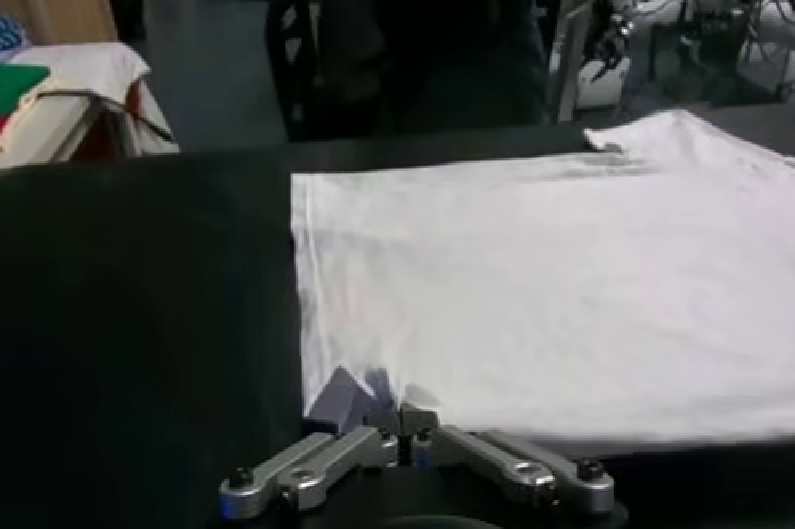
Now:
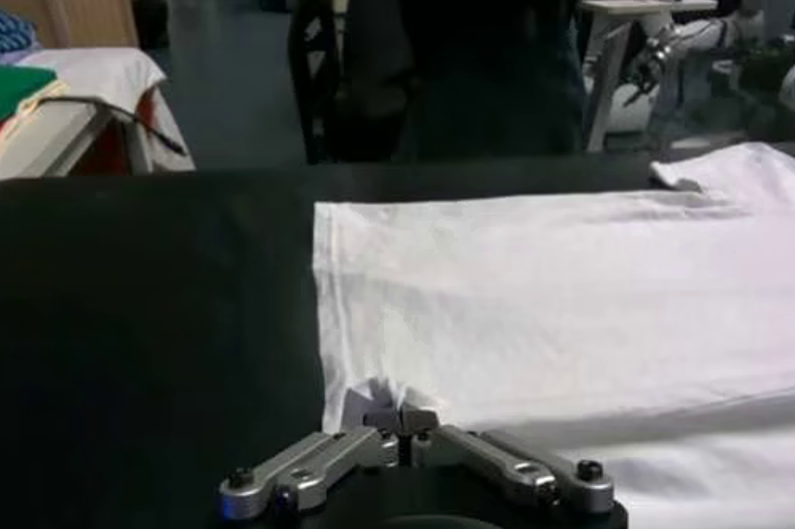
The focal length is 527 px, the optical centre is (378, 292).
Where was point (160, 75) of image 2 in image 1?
[145, 68]
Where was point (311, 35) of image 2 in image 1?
[287, 23]
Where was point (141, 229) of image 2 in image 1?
[143, 202]
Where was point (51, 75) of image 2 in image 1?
[46, 71]
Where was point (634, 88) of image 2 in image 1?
[600, 64]
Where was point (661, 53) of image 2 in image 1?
[625, 29]
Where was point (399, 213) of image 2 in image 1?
[364, 180]
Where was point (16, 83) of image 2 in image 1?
[16, 80]
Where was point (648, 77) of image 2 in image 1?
[614, 53]
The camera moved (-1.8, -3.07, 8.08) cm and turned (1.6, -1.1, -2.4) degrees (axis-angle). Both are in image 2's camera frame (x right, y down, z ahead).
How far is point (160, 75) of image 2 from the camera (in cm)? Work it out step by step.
In image 1: (145, 68)
Lens distortion: small
Corrected for the turn = (145, 68) rotated by (-1.6, 1.1, 2.4) degrees = (169, 78)
Parallax in x = 169 - 160 = 9 px, too small to triangulate
Depth ~ 100.6 cm
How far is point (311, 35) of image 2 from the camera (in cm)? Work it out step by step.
In image 1: (287, 23)
Lens distortion: small
Corrected for the turn = (287, 23) rotated by (-1.6, 1.1, 2.4) degrees = (309, 39)
Parallax in y = 39 - 35 = 4 px, too small to triangulate
Depth ~ 153.4 cm
